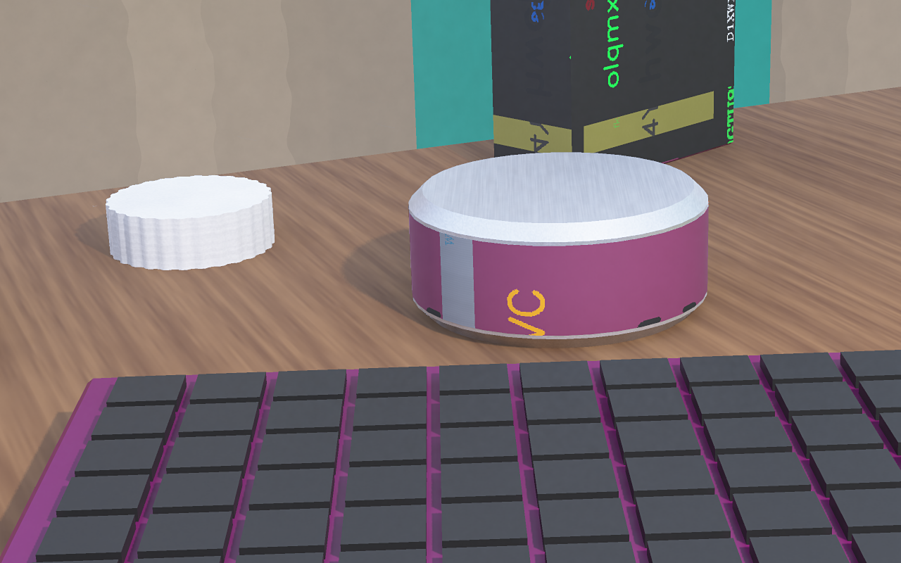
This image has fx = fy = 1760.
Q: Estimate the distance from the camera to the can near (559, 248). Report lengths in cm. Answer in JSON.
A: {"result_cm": 46.1}
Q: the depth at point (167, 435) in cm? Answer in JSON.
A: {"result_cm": 38.7}
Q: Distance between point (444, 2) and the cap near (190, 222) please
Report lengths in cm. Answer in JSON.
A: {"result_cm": 149.9}
